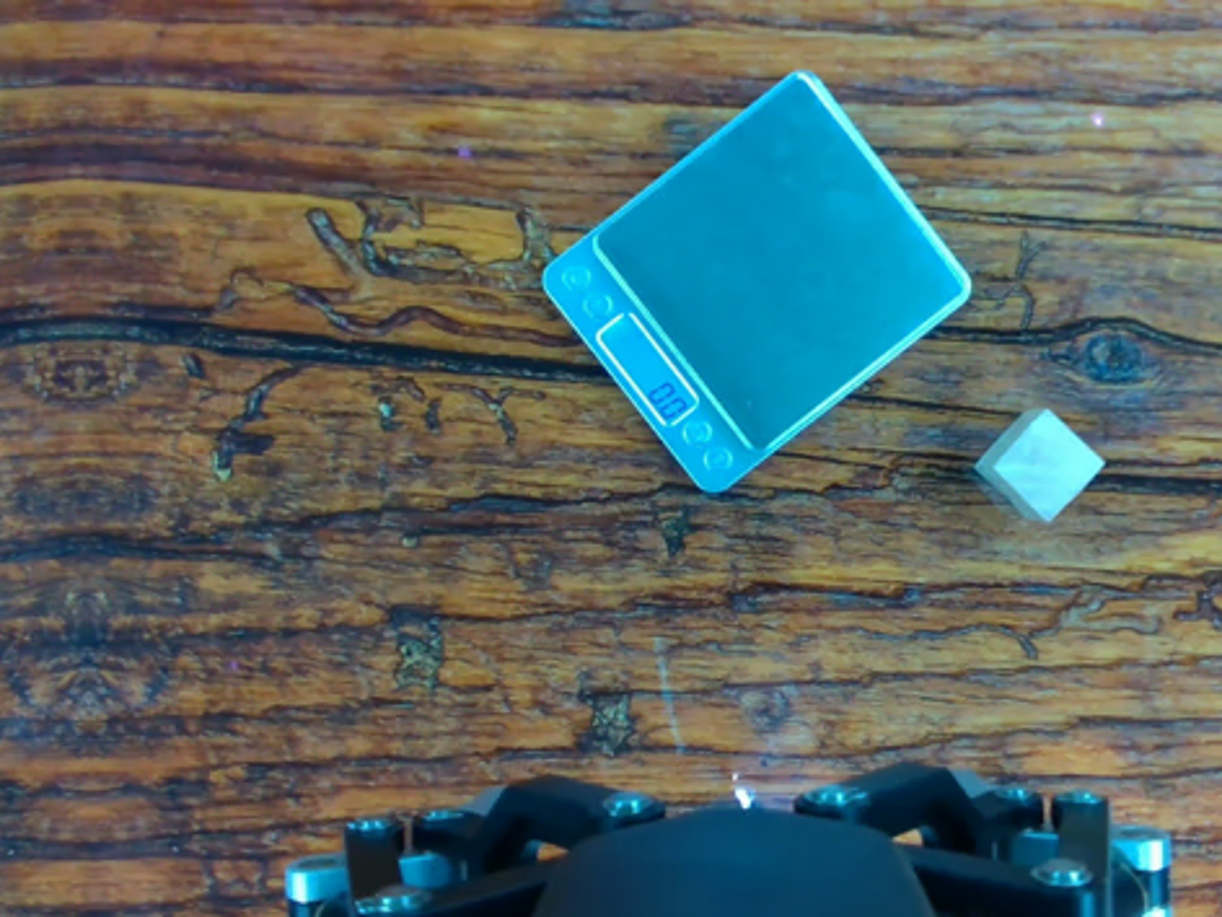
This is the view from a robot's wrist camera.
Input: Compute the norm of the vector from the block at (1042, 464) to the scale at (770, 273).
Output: Roughly 0.120 meters.
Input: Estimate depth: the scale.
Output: Roughly 0.428 meters.
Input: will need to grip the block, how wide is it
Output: Roughly 0.034 meters.
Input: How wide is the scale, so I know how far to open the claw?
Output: Roughly 0.125 meters.
